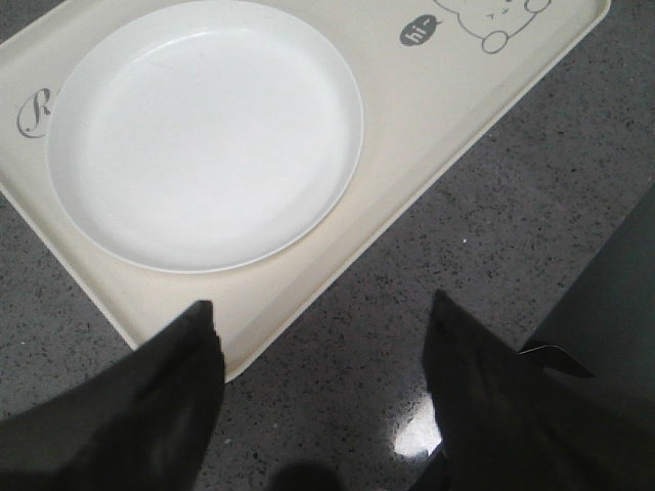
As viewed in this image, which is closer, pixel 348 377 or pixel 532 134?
pixel 348 377

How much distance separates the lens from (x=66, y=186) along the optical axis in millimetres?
286

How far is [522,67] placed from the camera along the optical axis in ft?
1.074

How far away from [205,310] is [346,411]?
172 millimetres

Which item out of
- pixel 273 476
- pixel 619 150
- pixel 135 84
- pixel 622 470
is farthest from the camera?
pixel 135 84

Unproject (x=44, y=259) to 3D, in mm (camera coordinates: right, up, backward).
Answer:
(-162, -21, -289)

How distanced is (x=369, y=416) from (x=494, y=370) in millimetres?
184

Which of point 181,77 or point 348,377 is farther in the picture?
point 181,77

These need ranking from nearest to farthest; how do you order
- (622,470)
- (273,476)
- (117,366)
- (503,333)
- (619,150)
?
1. (622,470)
2. (117,366)
3. (273,476)
4. (503,333)
5. (619,150)

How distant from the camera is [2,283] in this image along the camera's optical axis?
284mm

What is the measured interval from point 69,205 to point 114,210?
0.076ft

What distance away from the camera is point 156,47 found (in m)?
0.333

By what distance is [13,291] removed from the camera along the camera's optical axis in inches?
11.10

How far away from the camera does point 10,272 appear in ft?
0.939

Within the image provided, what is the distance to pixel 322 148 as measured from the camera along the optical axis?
12.08 inches

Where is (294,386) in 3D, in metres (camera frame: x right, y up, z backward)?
(-0.018, -0.084, -0.260)

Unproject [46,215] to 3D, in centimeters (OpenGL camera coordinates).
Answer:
(-16.4, 0.4, -29.5)

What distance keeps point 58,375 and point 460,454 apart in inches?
9.36

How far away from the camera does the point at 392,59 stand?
1.091ft

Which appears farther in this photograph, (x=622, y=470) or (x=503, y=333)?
(x=503, y=333)

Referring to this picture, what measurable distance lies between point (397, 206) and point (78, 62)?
233 millimetres

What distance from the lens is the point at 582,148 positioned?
1.008 feet

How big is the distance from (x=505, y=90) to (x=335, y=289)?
168mm
